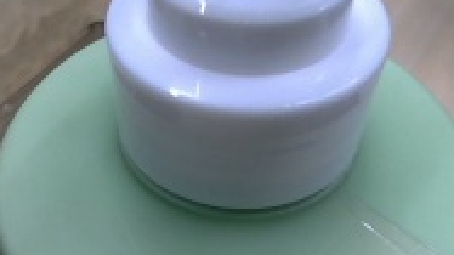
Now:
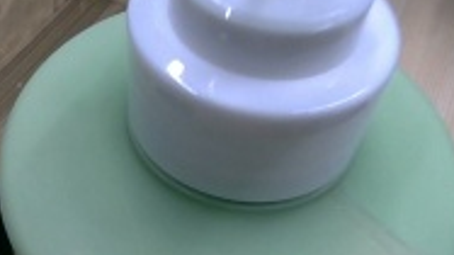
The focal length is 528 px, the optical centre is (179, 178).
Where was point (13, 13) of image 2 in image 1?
[22, 43]
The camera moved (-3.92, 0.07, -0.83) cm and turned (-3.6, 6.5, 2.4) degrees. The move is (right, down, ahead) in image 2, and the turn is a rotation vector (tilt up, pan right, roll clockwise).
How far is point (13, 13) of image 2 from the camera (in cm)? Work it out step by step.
Same point in image 1: (22, 43)
Lens distortion: small
Without the rotation = (22, 43) rotated by (3.6, -6.5, -2.4) degrees = (-56, 9)
Disparity in x = -56 - 13 = -69 px
Pixels from centre = -56 - 179 = -235 px
Depth = (focal length * move right - pixels from centre * move ahead) / disparity = (528 * (-3.92) - (-235) * (-0.83)) / (-69) = (-2069.76 - 195.05) / (-69) = -2264.81 / (-69) = 32.8 cm
